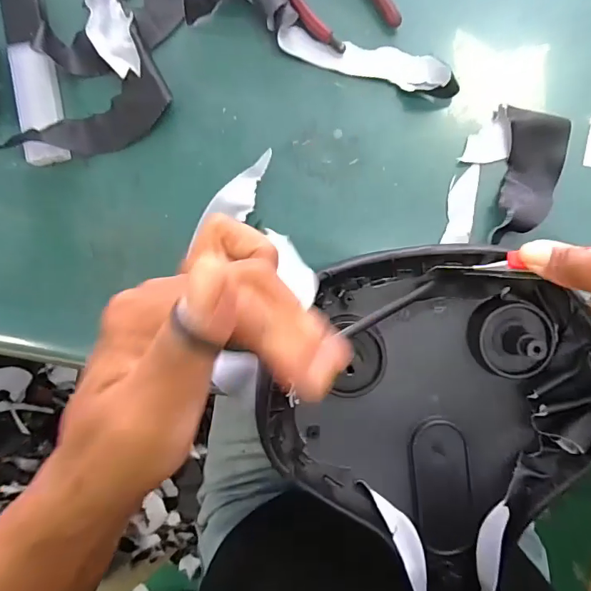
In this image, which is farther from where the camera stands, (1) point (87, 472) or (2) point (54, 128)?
(2) point (54, 128)

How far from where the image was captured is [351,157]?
0.287 m

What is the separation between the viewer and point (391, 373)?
0.242m

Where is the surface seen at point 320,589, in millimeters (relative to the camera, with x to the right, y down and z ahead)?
(19, 203, 317)

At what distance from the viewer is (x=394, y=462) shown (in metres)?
0.242

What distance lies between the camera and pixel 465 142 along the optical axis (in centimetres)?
27.8

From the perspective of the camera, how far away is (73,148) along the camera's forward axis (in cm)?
29.4

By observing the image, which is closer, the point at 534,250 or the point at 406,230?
the point at 534,250

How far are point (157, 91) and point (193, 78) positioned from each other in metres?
0.026

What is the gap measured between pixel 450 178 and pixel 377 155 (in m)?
0.051

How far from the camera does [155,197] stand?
299 mm

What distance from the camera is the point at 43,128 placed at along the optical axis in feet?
0.937

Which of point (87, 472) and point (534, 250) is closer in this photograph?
point (87, 472)

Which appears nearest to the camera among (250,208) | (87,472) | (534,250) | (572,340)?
(87,472)

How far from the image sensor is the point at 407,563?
0.239m

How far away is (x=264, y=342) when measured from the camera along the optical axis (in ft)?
0.458

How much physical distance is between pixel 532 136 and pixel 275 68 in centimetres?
17.5

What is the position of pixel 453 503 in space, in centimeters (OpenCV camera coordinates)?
(8.7, 11.2, 24.0)

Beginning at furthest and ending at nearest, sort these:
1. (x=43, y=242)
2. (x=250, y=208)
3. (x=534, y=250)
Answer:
(x=43, y=242), (x=250, y=208), (x=534, y=250)

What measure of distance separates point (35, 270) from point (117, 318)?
20.2 centimetres

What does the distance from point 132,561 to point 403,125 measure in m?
0.924

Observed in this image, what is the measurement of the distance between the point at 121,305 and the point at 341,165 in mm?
187

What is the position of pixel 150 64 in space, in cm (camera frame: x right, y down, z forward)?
(-9.6, -15.5, 28.8)
